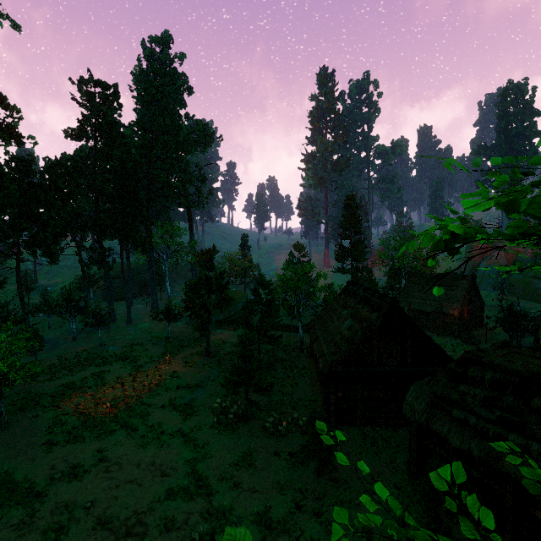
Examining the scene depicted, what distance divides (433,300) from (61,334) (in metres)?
52.3

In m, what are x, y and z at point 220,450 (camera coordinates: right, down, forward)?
(-2.93, 10.45, 15.74)

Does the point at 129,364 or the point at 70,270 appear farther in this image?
the point at 70,270

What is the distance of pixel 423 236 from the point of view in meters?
5.11

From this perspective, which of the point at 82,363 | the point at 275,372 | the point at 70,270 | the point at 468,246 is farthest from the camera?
the point at 70,270

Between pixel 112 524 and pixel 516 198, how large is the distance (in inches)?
665

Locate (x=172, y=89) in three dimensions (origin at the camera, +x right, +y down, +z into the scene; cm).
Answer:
(-2025, -3760, 5609)

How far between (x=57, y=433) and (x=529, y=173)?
81.0ft

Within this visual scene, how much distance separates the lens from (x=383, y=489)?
11.5 ft

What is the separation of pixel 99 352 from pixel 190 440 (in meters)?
20.4

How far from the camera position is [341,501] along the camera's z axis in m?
12.3

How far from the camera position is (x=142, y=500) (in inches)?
492

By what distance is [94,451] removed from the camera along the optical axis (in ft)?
50.9

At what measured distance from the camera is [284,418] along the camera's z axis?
18609mm

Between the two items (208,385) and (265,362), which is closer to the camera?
(208,385)

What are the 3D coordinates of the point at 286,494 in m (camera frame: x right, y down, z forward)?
(0.78, 10.56, 12.78)

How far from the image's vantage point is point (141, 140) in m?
48.4

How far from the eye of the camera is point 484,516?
10.4 ft

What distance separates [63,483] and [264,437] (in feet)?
34.1

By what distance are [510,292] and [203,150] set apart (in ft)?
221

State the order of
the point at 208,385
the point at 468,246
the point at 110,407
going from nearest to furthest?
the point at 110,407 → the point at 208,385 → the point at 468,246

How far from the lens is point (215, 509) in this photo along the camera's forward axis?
11969mm
